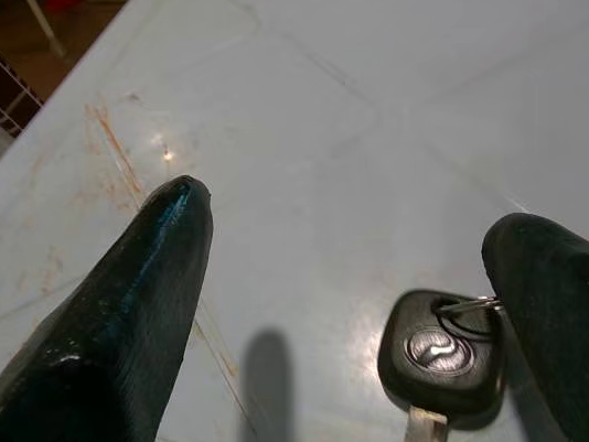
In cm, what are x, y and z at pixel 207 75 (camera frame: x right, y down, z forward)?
(-4.5, -7.6, 23.2)

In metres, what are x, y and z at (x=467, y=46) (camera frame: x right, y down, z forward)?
(0.078, -0.079, 0.196)

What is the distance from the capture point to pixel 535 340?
0.274ft

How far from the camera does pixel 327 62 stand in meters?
0.21

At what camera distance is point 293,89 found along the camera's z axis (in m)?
0.21

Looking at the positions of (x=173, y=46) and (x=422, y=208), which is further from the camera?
(x=173, y=46)

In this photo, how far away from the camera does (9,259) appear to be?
194 millimetres

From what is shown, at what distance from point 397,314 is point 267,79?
0.14m

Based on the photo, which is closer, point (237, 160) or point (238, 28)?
point (237, 160)

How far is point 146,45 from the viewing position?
0.27 m

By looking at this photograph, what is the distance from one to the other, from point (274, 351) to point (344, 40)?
158 millimetres

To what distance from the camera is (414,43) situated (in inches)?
8.12

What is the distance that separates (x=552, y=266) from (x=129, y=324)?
0.231 ft

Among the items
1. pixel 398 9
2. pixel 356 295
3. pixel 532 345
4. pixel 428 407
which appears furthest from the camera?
pixel 398 9

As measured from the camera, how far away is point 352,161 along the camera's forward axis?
175 millimetres

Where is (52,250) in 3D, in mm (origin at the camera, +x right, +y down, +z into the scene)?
(-101, 12, 190)

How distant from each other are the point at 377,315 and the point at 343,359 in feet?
0.06

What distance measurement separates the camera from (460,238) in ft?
0.48

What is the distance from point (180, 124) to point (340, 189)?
3.66 inches

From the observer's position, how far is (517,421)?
113 mm

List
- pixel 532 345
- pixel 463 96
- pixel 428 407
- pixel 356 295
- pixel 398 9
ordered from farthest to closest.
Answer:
pixel 398 9 > pixel 463 96 > pixel 356 295 > pixel 428 407 > pixel 532 345

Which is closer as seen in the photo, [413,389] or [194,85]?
[413,389]

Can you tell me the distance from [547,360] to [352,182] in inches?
3.98
